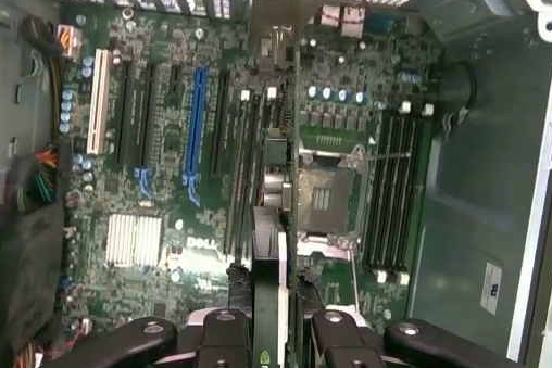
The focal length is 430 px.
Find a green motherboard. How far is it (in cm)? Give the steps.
Position in the image: (154, 243)
Opposite edges: (73, 166), (424, 178)
Apparent span = sqrt((424 - 73)^2 + (178 - 166)^2) = 351 px
Physical span: about 30.4 cm
Distance = focal length * physical span / apparent span = 430 * 30.4 / 351 = 37.2 cm
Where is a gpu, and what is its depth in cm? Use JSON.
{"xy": [272, 254], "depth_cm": 13.2}
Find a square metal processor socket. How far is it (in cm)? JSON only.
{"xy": [324, 193], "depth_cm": 37.4}
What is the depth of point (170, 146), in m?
0.367
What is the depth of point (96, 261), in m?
0.372
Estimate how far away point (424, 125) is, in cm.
37.1
